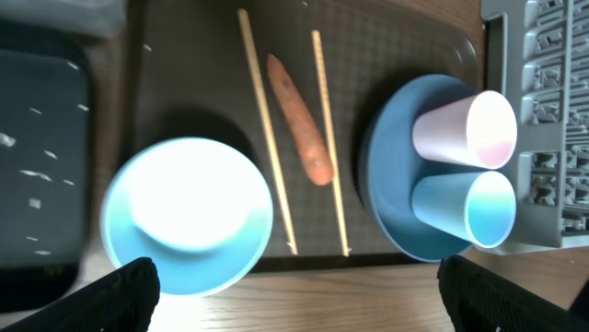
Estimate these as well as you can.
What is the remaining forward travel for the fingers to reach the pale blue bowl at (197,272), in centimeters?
The remaining forward travel before the fingers are even with the pale blue bowl at (197,272) is 10.7 cm.
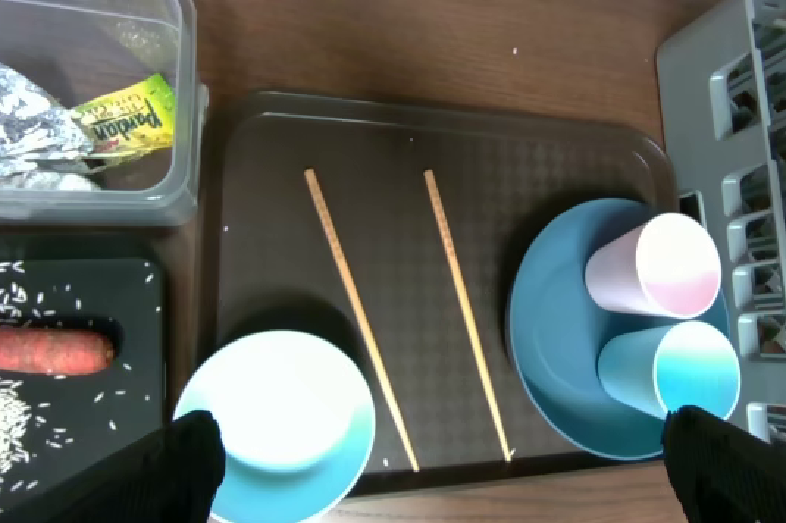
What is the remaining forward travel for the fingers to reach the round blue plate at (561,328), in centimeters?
The remaining forward travel before the fingers are even with the round blue plate at (561,328) is 26.7 cm.
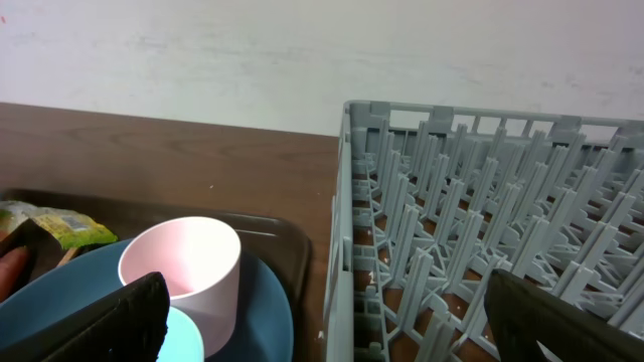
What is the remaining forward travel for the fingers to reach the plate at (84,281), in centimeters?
The remaining forward travel before the fingers are even with the plate at (84,281) is 12.2 cm.
